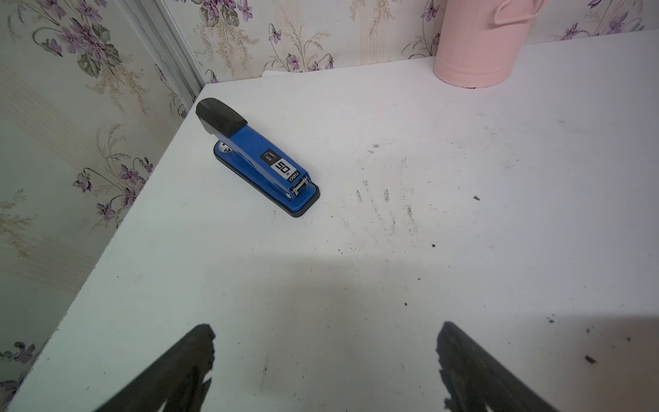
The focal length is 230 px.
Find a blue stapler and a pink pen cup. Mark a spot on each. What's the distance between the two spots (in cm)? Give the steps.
Blue stapler: at (248, 153), depth ~ 21.0 cm
Pink pen cup: at (486, 27), depth ~ 23.5 cm
Gap in the image plane ~ 26.5 cm
Depth gap = 23.5 - 21.0 = 2.5 cm
Straight-line distance = sqrt(gap in the image plane**2 + depth gap**2) = sqrt(26.5**2 + 2.5**2) = 26.6 cm
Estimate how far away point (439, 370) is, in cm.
13.9
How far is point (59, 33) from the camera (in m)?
0.254
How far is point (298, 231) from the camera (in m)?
0.208
